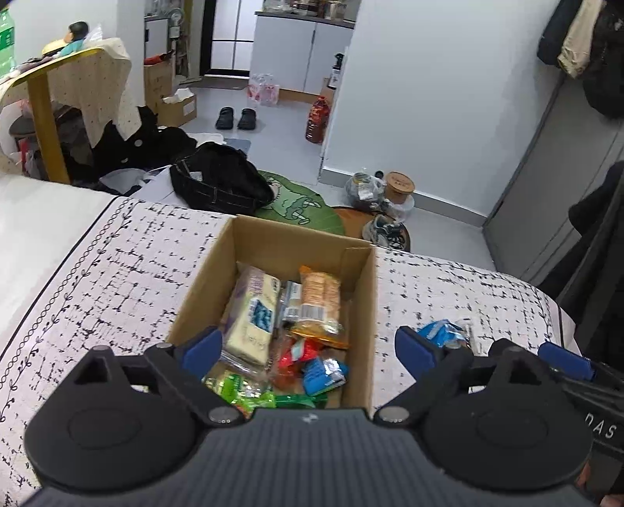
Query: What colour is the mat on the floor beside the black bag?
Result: Mostly green
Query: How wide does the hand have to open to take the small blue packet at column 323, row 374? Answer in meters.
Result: approx. 0.043 m
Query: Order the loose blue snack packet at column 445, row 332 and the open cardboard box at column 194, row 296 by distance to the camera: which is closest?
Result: the open cardboard box
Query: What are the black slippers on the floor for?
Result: They are worn on the feet, usually for walking around indoors.
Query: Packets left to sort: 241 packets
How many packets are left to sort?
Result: There are 241 packets left to sort.
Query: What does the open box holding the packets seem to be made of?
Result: It seems to be made of cardboard.
